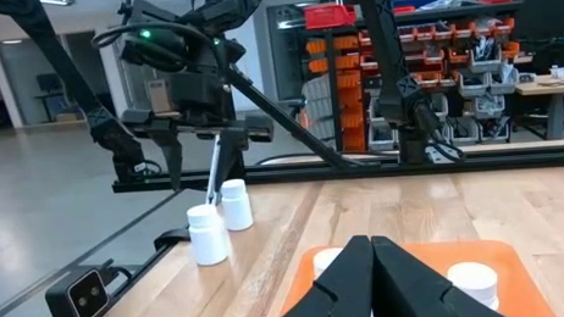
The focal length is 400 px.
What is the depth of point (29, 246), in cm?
257.0
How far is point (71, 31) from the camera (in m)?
4.439
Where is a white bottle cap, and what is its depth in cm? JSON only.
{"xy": [471, 277], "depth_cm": 30.1}
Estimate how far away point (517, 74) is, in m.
2.269
